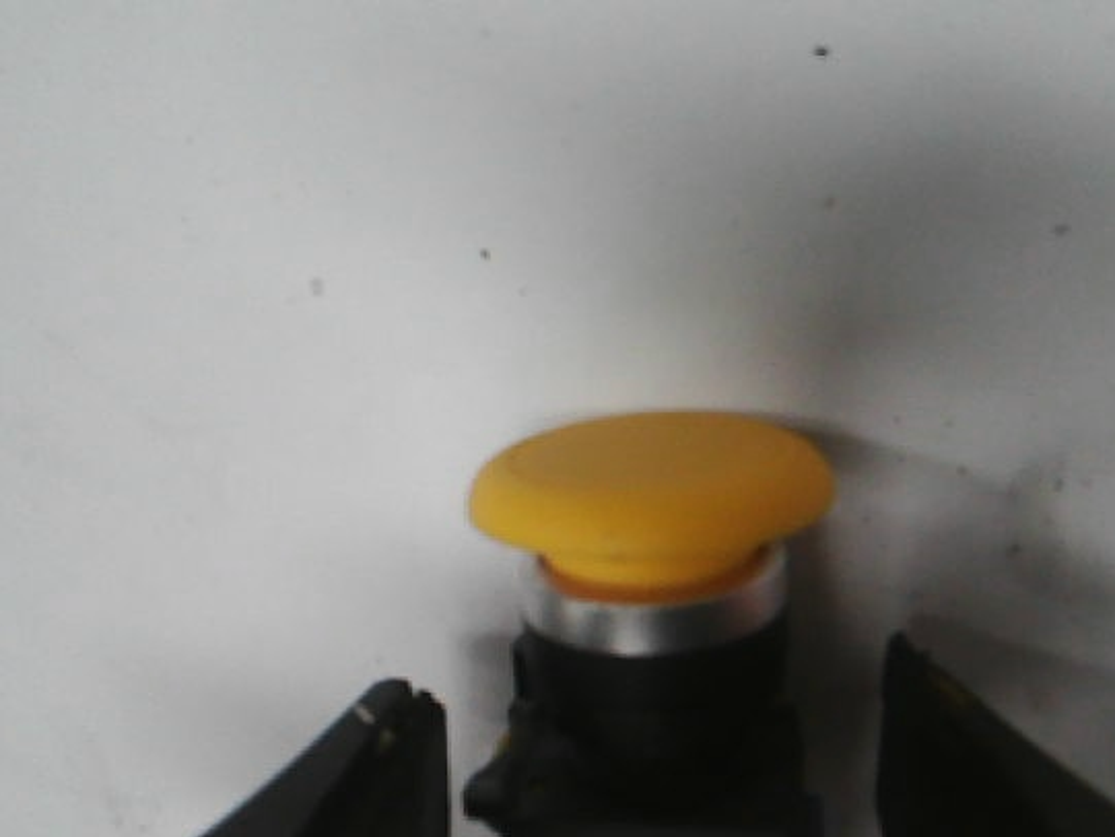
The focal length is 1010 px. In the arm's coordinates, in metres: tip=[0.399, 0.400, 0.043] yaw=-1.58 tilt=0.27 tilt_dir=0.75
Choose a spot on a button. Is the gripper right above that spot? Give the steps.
Button: at (656, 621)
Where the gripper would land: (662, 749)
Error right in the image ≈ 0.002 m
Error up in the image ≈ 0.019 m
Image right, in the arm's axes = (cos(yaw), sin(yaw)) = (cos(-1.58), sin(-1.58)) = (-0.009, -1.000)
Image up, in the arm's axes = (-sin(yaw), cos(yaw)) = (1.000, -0.009)
Move = error right * image right + error up * image up = 0.002 * (-0.009, -1.000) + 0.019 * (1.000, -0.009) = (0.019, -0.002) m
Target = tip + move = (0.399, 0.400) + (0.019, -0.002) = (0.418, 0.398) m
Distance to move = sqrt(0.019^2 + (-0.002)^2) = 0.019 m
Lined up (within 0.02 m)? 0.019 < 0.02, so yes
